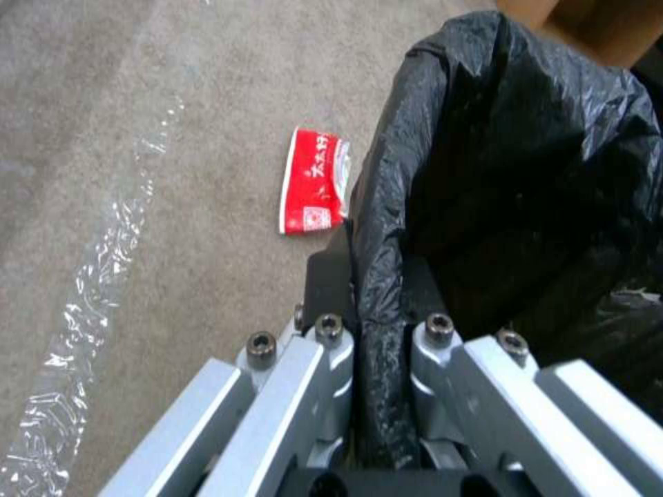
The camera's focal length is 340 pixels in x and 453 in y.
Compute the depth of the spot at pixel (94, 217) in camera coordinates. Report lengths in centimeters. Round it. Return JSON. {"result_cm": 38}
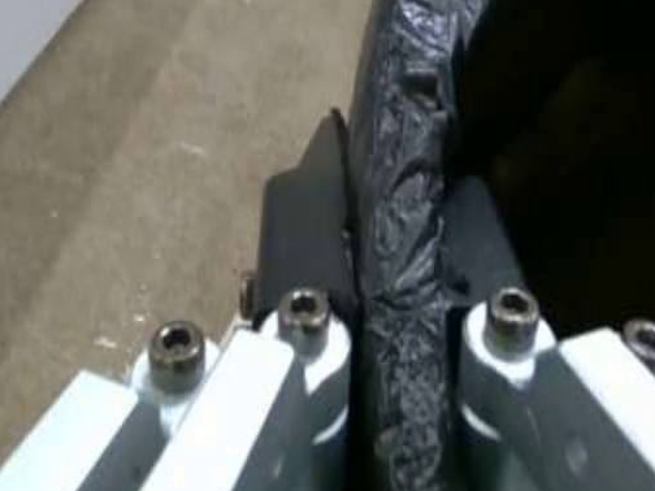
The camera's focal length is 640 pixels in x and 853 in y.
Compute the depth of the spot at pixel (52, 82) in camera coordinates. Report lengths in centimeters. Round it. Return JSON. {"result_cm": 77}
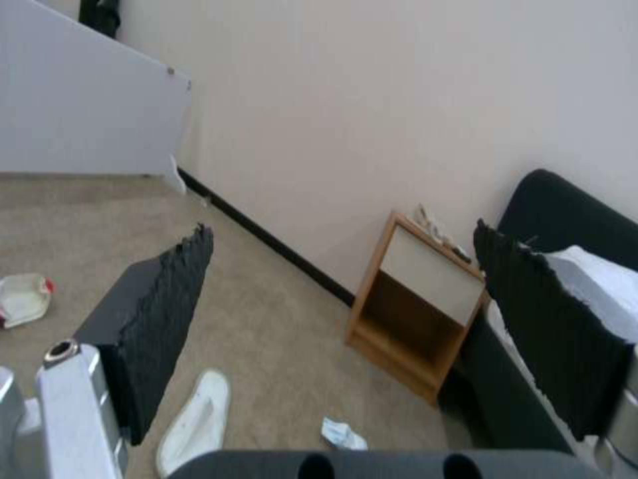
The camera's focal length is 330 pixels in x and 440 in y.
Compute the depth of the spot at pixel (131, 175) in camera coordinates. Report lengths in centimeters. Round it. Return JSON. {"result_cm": 146}
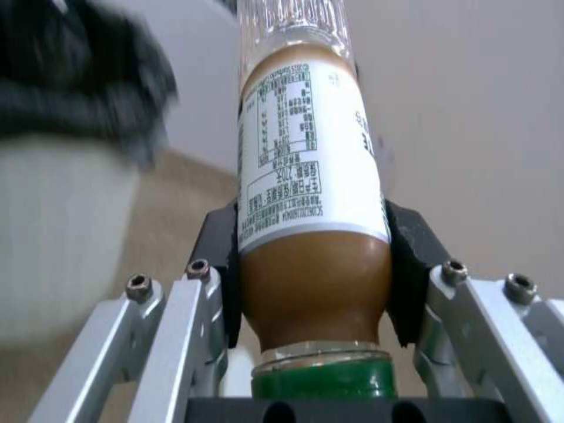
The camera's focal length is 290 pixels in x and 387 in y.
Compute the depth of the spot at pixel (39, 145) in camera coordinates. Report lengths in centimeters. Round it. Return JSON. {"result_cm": 25}
